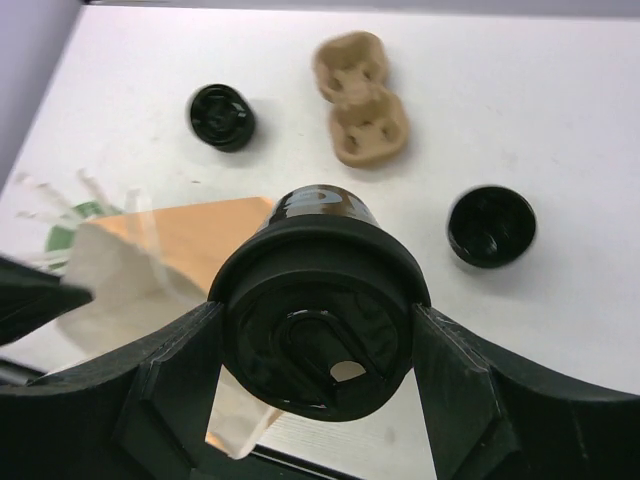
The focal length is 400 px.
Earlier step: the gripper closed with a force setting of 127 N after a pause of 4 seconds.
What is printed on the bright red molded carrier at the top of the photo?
The molded carrier is tan rather than bright red, and no print is visible on it.
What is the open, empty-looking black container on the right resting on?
The white table
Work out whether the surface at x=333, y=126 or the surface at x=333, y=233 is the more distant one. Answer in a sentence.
Comparing the surface at x=333, y=126 with the surface at x=333, y=233, the object at greater depth is the surface at x=333, y=126.
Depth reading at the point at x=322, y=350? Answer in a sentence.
Along the camera's viewing axis, the point at x=322, y=350 is 146mm out.
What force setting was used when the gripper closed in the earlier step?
127 N
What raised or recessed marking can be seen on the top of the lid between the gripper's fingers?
It has a curved, U-shaped outline moulded into it.
